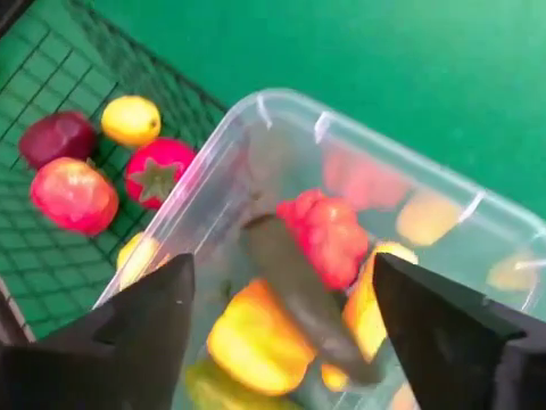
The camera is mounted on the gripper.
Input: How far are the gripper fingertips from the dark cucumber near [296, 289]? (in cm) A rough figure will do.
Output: The fingertips are 10 cm from the dark cucumber near [296, 289].
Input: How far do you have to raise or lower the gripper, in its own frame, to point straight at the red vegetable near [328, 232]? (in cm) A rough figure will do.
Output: The TCP, moving up or down in the tool frame to center on the red vegetable near [328, 232], needs to go 4 cm down.
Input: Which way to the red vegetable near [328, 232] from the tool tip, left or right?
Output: Right, I think.
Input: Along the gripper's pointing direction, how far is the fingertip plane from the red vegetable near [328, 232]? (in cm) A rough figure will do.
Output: Approx. 11 cm.
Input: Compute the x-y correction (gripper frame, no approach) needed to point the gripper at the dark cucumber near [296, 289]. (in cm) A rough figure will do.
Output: The alignment correction needed for the dark cucumber near [296, 289] in gripper coordinates is 1 cm right and 6 cm down.
